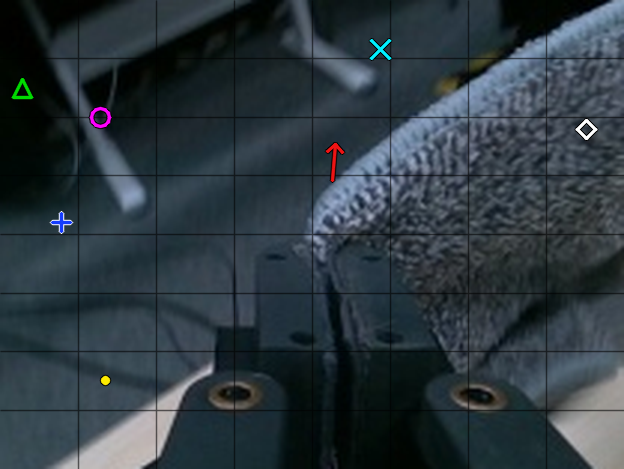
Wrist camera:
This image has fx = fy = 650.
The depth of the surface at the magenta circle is 2.02m.
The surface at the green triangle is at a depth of 1.84m.
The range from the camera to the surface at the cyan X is 2.08m.
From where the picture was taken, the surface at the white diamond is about 0.13m away.
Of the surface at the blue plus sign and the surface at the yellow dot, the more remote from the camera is the surface at the blue plus sign.
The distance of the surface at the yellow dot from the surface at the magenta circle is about 1.00m.
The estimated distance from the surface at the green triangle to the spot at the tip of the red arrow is 0.92m.
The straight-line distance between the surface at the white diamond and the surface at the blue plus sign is 1.81m.
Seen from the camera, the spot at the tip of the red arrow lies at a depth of 1.76m.
